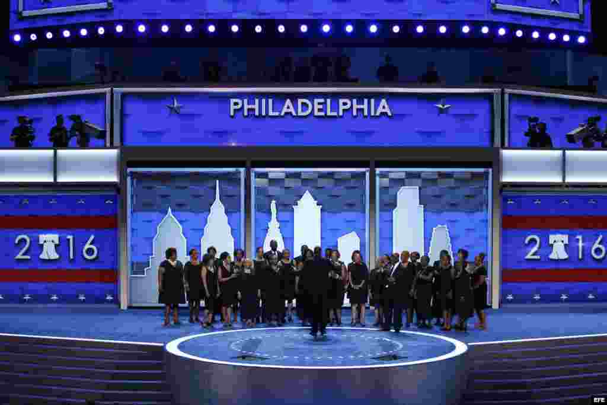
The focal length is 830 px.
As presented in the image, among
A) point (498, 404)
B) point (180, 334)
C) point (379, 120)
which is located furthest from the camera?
point (379, 120)

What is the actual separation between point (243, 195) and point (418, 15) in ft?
20.6

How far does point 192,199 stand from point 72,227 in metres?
2.97

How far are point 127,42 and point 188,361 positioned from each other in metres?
12.3

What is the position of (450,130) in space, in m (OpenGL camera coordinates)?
(3.45, 1.70, -19.52)

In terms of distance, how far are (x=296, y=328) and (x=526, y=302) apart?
6.98m

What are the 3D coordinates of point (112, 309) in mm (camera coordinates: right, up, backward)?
(-4433, -2496, -19281)

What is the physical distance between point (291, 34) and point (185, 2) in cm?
274

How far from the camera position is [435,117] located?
64.0 ft

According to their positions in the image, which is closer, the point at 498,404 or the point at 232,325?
the point at 498,404

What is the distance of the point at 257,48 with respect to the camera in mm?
22000

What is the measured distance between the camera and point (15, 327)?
16.1 m

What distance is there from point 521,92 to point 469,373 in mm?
9117

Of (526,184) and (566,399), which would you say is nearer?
(566,399)

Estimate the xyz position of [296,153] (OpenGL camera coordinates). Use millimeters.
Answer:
(-172, 1141, -19219)

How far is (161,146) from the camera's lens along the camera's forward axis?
19.3 m

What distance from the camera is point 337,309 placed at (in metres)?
16.5

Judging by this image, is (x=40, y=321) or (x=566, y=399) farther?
(x=40, y=321)

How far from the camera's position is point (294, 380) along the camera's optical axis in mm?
10742

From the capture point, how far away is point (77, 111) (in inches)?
786

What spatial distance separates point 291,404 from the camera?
35.3 feet

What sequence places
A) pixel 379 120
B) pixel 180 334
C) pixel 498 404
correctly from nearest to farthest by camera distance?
1. pixel 498 404
2. pixel 180 334
3. pixel 379 120

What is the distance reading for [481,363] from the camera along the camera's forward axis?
13.0m
